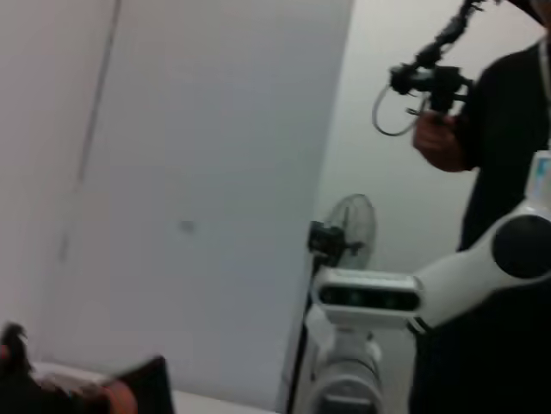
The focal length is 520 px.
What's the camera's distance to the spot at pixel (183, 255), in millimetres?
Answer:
860 millimetres
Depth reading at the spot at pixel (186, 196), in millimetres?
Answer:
865 millimetres
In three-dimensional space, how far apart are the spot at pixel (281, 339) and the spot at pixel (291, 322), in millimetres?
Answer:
31 millimetres
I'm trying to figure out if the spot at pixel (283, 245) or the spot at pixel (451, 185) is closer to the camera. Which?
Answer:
the spot at pixel (283, 245)
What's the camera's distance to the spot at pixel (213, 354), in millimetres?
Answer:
846 millimetres
